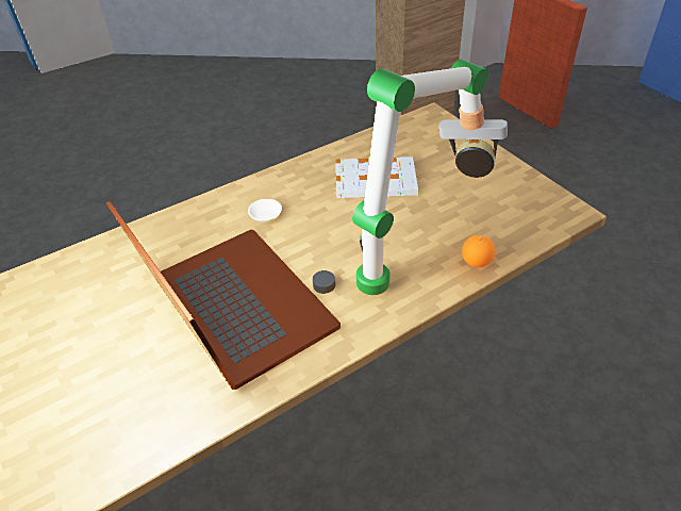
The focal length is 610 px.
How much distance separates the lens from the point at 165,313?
4.015ft

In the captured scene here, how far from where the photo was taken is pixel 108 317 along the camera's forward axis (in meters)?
1.222

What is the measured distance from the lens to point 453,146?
1.312 m

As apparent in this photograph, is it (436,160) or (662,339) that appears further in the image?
(662,339)

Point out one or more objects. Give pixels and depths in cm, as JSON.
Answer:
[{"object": "can", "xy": [475, 158], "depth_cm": 130.3}, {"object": "cap", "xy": [324, 281], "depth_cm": 124.2}, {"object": "book", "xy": [358, 172], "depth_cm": 150.5}, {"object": "laptop", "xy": [242, 305], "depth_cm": 121.5}]

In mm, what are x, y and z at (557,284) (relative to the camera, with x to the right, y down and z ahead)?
(900, 122, 2488)

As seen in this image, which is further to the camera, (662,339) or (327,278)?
(662,339)

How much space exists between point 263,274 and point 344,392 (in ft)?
3.313

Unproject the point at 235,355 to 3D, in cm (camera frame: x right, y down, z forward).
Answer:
(-19.3, 18.4, 112.8)

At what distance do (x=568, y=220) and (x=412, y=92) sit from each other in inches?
23.66

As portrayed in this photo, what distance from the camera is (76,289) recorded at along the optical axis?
4.204 ft

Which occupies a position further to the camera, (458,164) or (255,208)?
(255,208)

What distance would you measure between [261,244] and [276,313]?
0.205 meters

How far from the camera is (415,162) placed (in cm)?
155.7

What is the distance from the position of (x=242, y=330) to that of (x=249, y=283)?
12.3 cm

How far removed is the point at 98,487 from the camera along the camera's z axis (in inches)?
38.27

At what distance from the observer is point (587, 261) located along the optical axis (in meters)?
2.577

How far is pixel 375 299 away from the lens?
4.029ft
